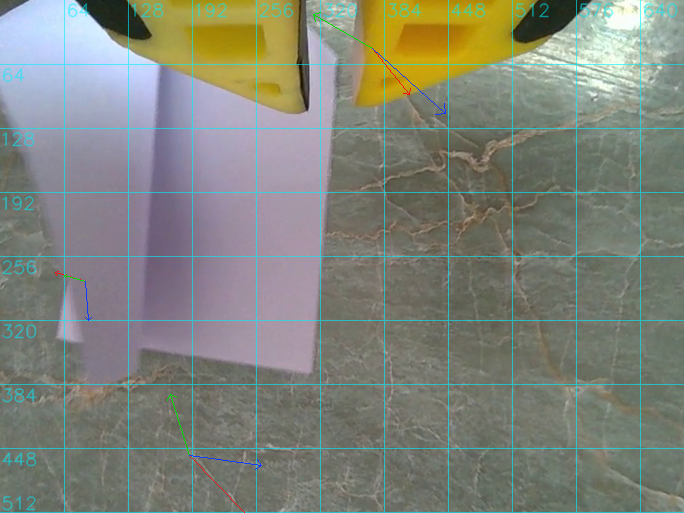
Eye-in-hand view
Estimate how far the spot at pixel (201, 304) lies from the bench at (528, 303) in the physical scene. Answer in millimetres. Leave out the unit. 102
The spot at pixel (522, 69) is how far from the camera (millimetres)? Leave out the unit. 130
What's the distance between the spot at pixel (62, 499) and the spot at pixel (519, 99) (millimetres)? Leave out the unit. 203
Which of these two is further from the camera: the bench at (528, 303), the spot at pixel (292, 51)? bench at (528, 303)
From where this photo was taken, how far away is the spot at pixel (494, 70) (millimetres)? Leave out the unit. 132
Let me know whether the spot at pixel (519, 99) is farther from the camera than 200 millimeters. Nope
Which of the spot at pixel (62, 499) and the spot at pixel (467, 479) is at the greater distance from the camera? spot at pixel (62, 499)
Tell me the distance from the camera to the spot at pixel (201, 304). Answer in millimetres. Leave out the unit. 153
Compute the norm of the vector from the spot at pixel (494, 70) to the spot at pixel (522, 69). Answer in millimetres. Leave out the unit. 8
